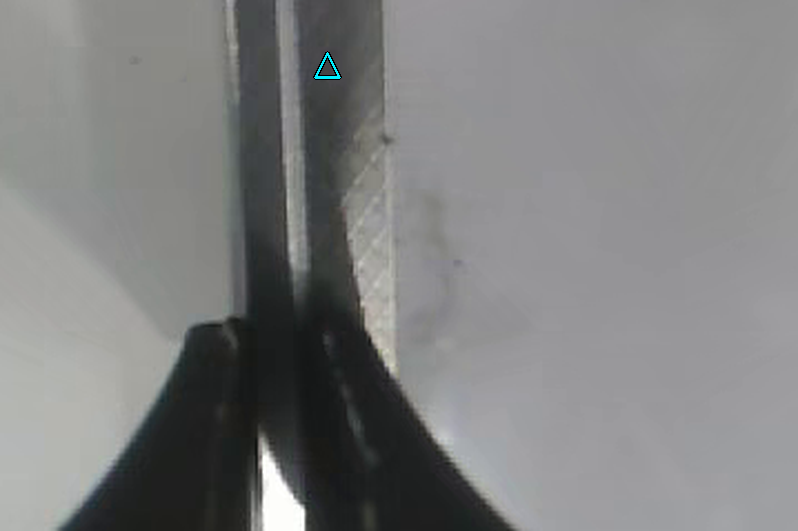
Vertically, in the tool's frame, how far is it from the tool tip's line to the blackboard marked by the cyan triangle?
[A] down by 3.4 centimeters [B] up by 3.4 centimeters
[B] up by 3.4 centimeters
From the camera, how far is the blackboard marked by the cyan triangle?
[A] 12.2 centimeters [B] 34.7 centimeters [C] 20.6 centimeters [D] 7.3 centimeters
[A] 12.2 centimeters
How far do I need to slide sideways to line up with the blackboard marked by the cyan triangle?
right by 0.5 centimeters
